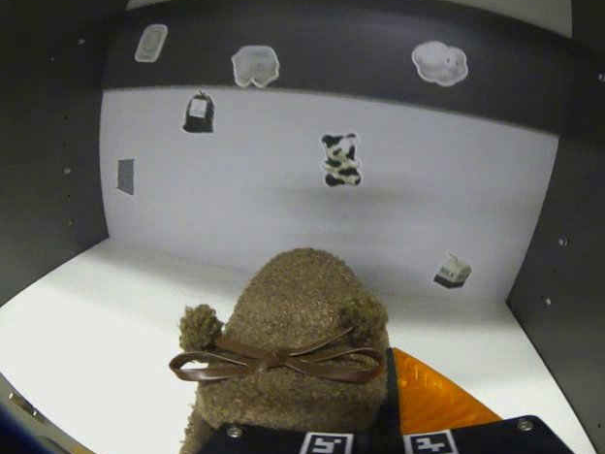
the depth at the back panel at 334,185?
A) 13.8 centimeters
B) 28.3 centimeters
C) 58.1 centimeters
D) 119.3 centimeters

B

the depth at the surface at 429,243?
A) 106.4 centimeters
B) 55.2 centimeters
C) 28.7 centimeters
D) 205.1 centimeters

C

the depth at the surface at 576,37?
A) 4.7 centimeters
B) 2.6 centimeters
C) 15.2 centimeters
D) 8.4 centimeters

C

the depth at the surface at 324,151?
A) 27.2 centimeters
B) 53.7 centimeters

A

